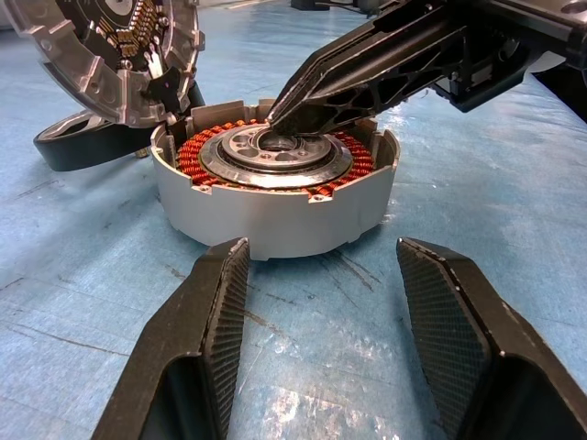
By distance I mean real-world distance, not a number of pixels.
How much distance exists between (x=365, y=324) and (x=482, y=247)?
66 mm

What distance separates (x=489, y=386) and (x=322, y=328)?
52 mm

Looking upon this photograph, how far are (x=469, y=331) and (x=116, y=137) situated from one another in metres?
0.147

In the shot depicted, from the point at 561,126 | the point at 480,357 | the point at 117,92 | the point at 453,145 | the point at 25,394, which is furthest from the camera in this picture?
the point at 561,126

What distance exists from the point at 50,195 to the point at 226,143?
8.8cm

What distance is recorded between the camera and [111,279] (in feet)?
0.398

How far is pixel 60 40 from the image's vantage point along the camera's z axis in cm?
10.0

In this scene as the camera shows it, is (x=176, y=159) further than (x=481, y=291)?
Yes

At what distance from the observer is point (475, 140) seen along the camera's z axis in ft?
0.765

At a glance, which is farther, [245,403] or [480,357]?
[245,403]

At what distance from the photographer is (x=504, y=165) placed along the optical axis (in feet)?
0.670

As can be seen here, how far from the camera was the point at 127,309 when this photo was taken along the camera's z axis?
11.1 cm

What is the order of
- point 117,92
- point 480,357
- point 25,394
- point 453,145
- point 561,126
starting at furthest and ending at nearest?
1. point 561,126
2. point 453,145
3. point 117,92
4. point 25,394
5. point 480,357

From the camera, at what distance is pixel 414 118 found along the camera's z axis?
26.2 centimetres

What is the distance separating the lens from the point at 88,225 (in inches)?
5.72

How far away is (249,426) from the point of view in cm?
8.5

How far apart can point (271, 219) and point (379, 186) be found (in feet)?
0.128

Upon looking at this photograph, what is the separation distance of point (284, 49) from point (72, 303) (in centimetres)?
42.0

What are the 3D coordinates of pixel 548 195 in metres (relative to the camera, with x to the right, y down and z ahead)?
(0.128, -0.014, 0.178)

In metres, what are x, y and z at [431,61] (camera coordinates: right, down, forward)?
(0.048, -0.056, 0.123)

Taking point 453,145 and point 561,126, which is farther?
point 561,126

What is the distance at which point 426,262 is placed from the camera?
0.095 meters

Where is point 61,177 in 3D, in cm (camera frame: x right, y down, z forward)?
(-11.3, -2.3, 17.5)
